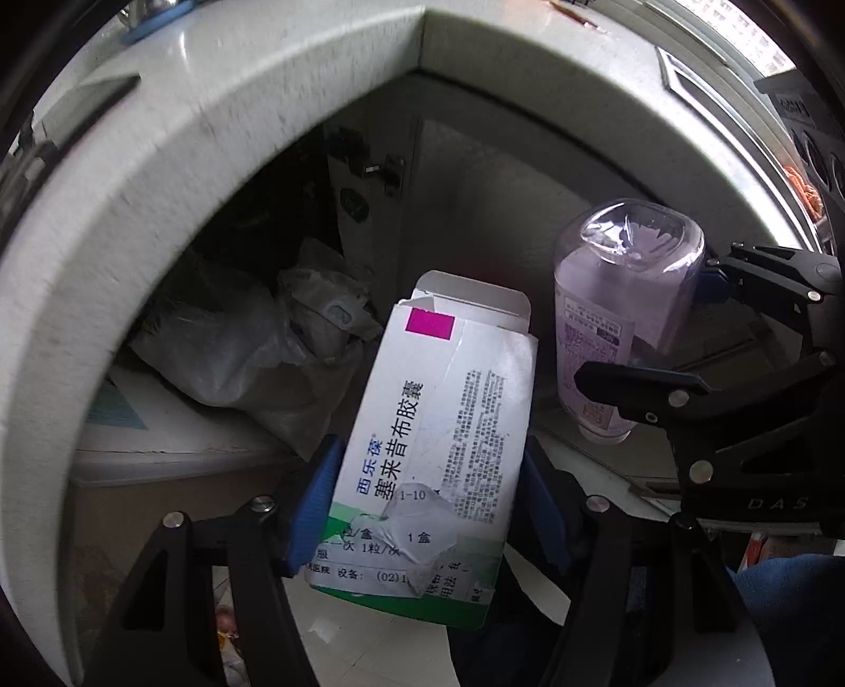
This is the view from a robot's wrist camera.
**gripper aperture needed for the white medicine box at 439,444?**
Somewhere near 52 millimeters.

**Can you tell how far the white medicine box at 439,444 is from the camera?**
That's 93 millimeters.

